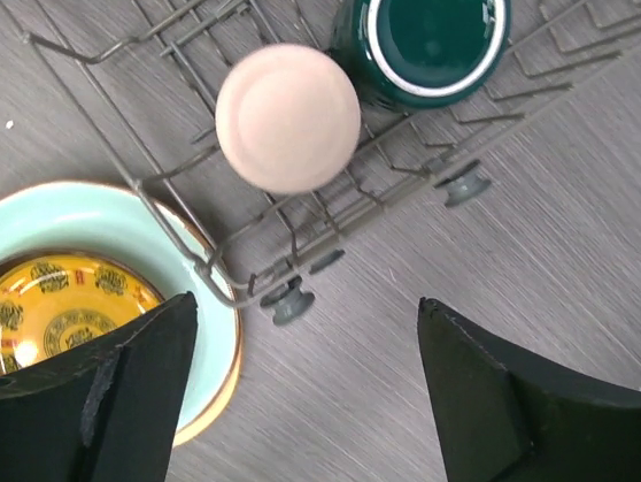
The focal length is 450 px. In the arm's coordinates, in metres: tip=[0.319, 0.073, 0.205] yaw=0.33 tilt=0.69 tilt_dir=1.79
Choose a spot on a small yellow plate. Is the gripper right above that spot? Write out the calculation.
Small yellow plate: at (51, 303)
Going straight down, the gripper lands at: (287, 227)
Gap right in the image ≈ -0.163 m
Gap up in the image ≈ -0.049 m
Image right, in the arm's axes = (cos(yaw), sin(yaw)) = (cos(0.33), sin(0.33)) = (0.946, 0.324)
Image up, in the arm's axes = (-sin(yaw), cos(yaw)) = (-0.324, 0.946)
Move = gap right · image right + gap up · image up = -0.163 · (0.946, 0.324) + (-0.049) · (-0.324, 0.946) = (-0.138, -0.099) m
New position = tip + move = (0.319, 0.073) + (-0.138, -0.099) = (0.181, -0.026) m
Length of the move = √((-0.138)² + (-0.099)²) = 0.170 m
Lined up (within 0.02 m)? 0.170 ≥ 0.02, so no
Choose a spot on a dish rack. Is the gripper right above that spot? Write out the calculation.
Dish rack: at (577, 24)
Going straight down, the gripper lands at: (287, 227)
Gap right in the image ≈ 0.204 m
Gap up in the image ≈ 0.145 m
Image right, in the arm's axes = (cos(yaw), sin(yaw)) = (cos(0.33), sin(0.33)) = (0.946, 0.324)
Image up, in the arm's axes = (-sin(yaw), cos(yaw)) = (-0.324, 0.946)
Move = gap right · image right + gap up · image up = 0.204 · (0.946, 0.324) + 0.145 · (-0.324, 0.946) = (0.146, 0.203) m
New position = tip + move = (0.319, 0.073) + (0.146, 0.203) = (0.465, 0.276) m
Length of the move = √(0.146² + 0.203²) = 0.250 m
Lined up (within 0.02 m)? 0.250 ≥ 0.02, so no
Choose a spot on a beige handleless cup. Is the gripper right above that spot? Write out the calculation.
Beige handleless cup: at (287, 113)
Going straight down, the gripper lands at: (287, 227)
Gap right in the image ≈ -0.005 m
Gap up in the image ≈ 0.066 m
Image right, in the arm's axes = (cos(yaw), sin(yaw)) = (cos(0.33), sin(0.33)) = (0.946, 0.324)
Image up, in the arm's axes = (-sin(yaw), cos(yaw)) = (-0.324, 0.946)
Move = gap right · image right + gap up · image up = -0.005 · (0.946, 0.324) + 0.066 · (-0.324, 0.946) = (-0.026, 0.061) m
New position = tip + move = (0.319, 0.073) + (-0.026, 0.061) = (0.293, 0.134) m
Length of the move = √((-0.026)² + 0.061²) = 0.066 m
Lined up (within 0.02 m)? 0.066 ≥ 0.02, so no
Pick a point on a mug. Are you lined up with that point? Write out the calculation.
Mug: at (418, 41)
Going straight down, the gripper lands at: (287, 227)
Gap right in the image ≈ 0.063 m
Gap up in the image ≈ 0.106 m
Image right, in the arm's axes = (cos(yaw), sin(yaw)) = (cos(0.33), sin(0.33)) = (0.946, 0.324)
Image up, in the arm's axes = (-sin(yaw), cos(yaw)) = (-0.324, 0.946)
Move = gap right · image right + gap up · image up = 0.063 · (0.946, 0.324) + 0.106 · (-0.324, 0.946) = (0.025, 0.121) m
New position = tip + move = (0.319, 0.073) + (0.025, 0.121) = (0.344, 0.194) m
Length of the move = √(0.025² + 0.121²) = 0.124 m
Lined up (within 0.02 m)? 0.124 ≥ 0.02, so no
